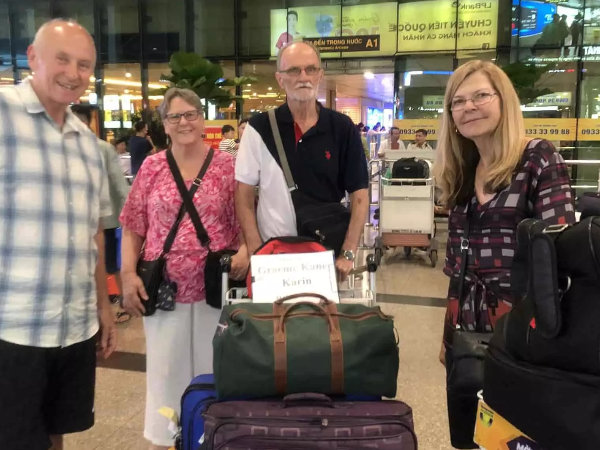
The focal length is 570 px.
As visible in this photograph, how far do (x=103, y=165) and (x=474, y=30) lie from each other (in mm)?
13116

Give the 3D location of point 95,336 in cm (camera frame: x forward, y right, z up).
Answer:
(192, -69, -38)

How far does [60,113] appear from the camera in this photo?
179cm

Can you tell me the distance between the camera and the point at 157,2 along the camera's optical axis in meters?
15.4

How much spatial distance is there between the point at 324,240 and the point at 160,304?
2.43ft

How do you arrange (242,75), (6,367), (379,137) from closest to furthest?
(6,367) → (379,137) → (242,75)

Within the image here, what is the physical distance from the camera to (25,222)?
1.63 m

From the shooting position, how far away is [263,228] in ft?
8.15

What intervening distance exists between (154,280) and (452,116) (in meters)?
1.34

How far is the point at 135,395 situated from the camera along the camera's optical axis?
339 centimetres

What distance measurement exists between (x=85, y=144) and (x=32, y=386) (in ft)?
2.52

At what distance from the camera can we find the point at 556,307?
1008mm

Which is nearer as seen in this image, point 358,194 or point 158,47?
point 358,194

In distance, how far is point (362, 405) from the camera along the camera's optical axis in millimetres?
1696

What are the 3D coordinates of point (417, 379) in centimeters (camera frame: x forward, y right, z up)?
(356, 73, -96)

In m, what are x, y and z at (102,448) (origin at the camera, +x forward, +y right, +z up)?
(2.78, -0.97, -1.10)

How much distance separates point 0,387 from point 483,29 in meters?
13.8

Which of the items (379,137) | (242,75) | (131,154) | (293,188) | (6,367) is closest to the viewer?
(6,367)

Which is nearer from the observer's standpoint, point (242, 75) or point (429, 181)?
point (429, 181)

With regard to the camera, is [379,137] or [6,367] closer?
[6,367]

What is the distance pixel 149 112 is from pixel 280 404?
7.34 metres

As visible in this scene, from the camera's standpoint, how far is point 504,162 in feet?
5.50

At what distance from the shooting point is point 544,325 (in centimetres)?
103
